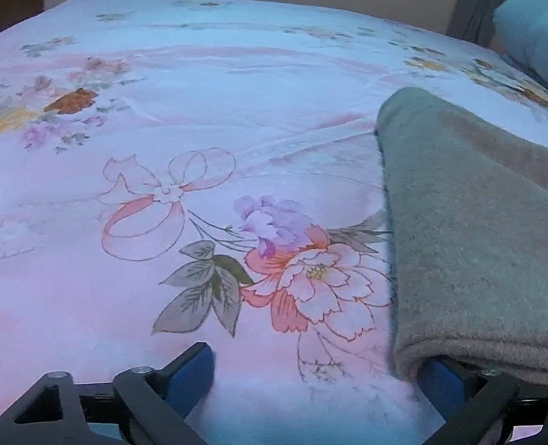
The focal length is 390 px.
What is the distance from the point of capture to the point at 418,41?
859 millimetres

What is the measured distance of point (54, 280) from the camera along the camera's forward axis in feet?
0.556

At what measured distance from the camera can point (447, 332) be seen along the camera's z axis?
120mm

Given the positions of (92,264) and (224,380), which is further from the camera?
(92,264)

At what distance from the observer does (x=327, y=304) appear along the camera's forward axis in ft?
0.579

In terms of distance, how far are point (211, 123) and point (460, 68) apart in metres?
0.631

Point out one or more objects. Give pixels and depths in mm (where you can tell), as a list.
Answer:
- taupe-grey fleecy pants (522, 234)
- pink floral bedsheet (110, 223): 206 mm

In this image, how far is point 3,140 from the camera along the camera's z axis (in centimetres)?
28.4

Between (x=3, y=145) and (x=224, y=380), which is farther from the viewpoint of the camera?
(x=3, y=145)

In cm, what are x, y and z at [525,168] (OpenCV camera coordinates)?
(18.3, -4.5, 23.9)

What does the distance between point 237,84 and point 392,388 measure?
1.166 ft

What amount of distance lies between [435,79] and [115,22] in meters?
0.627

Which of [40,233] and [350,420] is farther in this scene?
[40,233]

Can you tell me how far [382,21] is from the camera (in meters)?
1.045

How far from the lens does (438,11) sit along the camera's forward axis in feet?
5.052

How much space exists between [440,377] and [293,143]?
22.6 cm

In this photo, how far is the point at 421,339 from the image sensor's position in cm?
12.6

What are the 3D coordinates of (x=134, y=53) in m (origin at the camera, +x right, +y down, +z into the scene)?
(-0.202, -0.243, 0.486)
